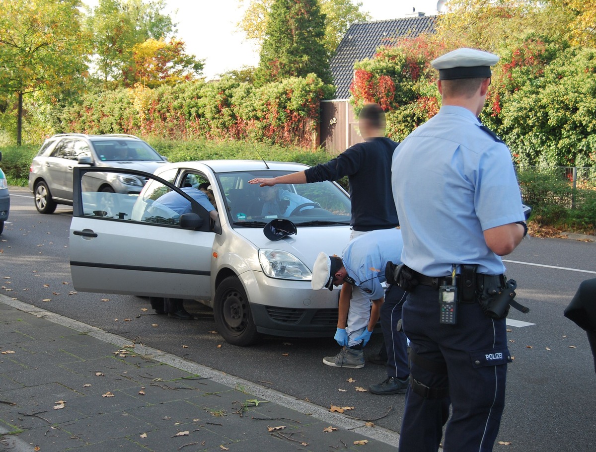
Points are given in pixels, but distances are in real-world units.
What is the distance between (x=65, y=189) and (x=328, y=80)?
29224 mm

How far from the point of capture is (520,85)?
19.5m

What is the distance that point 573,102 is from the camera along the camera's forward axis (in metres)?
18.2

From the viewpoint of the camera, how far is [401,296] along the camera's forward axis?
4832mm

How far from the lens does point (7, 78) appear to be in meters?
27.1

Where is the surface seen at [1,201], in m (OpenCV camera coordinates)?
(-5.21, -0.43, 12.11)

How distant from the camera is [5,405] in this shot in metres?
4.45

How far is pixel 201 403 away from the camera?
452cm

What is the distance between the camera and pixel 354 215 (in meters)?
5.42

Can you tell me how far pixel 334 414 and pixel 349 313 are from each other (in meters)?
1.07

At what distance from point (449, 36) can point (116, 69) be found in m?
32.6

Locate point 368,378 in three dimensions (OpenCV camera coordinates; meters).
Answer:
(0.55, 1.18, 5.32)

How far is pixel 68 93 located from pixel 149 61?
20.2 m

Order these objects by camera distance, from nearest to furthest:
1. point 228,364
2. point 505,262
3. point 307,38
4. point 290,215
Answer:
1. point 228,364
2. point 290,215
3. point 505,262
4. point 307,38

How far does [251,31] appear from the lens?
60.9 metres

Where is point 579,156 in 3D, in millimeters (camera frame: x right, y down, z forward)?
(7578, -1866, 18562)

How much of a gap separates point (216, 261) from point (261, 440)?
2411 mm

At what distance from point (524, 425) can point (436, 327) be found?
196cm

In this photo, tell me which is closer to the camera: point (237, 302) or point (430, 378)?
point (430, 378)

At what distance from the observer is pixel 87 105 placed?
35.9 m

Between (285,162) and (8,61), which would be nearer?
(285,162)

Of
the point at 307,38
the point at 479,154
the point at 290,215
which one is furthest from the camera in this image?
the point at 307,38

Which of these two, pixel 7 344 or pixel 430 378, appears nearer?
pixel 430 378
